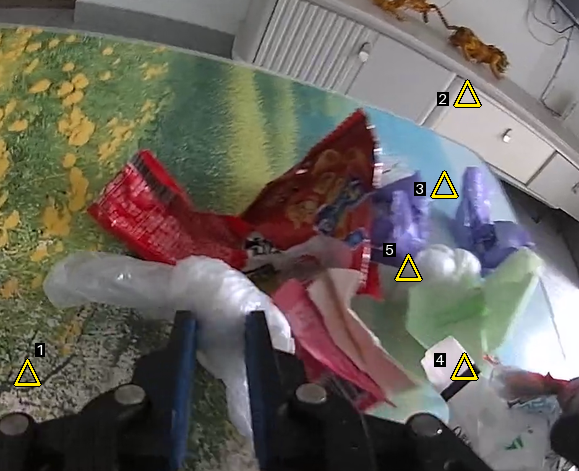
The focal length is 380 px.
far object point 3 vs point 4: Point 3
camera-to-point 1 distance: 114 millimeters
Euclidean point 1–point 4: 175 millimeters
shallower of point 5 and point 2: Point 5
